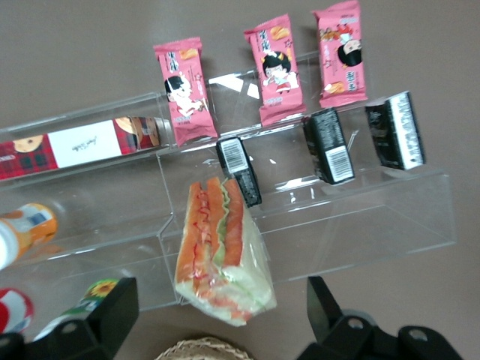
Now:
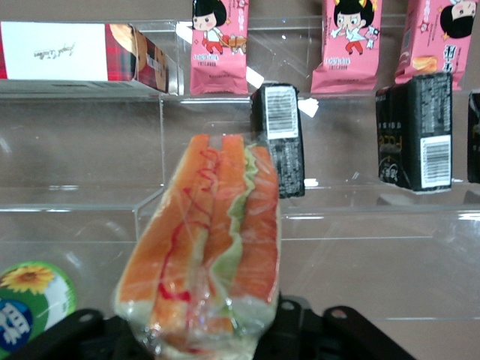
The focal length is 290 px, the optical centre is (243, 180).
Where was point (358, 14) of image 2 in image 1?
[279, 65]
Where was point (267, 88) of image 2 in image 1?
[221, 143]
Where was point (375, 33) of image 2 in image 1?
[295, 75]
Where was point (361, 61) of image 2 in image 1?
[290, 97]
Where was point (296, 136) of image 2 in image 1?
[247, 167]
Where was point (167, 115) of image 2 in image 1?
[164, 158]
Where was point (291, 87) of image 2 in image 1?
[236, 138]
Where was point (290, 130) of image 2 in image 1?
[242, 165]
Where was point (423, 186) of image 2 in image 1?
[335, 180]
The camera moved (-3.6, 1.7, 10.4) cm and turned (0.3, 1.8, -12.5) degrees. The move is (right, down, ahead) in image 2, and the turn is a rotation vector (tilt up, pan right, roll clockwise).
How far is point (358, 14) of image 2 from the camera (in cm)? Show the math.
In image 1: (279, 65)
Lens distortion: small
With the camera's turn undone = (279, 65) rotated by (-0.3, -1.8, 12.5) degrees = (293, 77)
Shift in x = 293 - 358 = -65 px
Pixels from centre = 293 - 243 = 50 px
Depth = (focal length * move right - pixels from centre * move ahead) / shift = (290 * (-3.6) - 50 * 10.4) / (-65) = (-1044 - 520) / (-65) = -1564 / (-65) = 24.1 cm
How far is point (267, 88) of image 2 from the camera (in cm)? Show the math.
In image 1: (221, 143)
Lens distortion: small
With the camera's turn undone = (221, 143) rotated by (-0.3, -1.8, 12.5) degrees = (220, 140)
Shift in y = 140 - 88 = 52 px
Pixels from centre = 140 - 180 = -40 px
Depth = (focal length * move down - pixels from centre * move ahead) / shift = (290 * 1.7 - (-40) * 10.4) / 52 = (493 - (-416)) / 52 = 909 / 52 = 17.5 cm
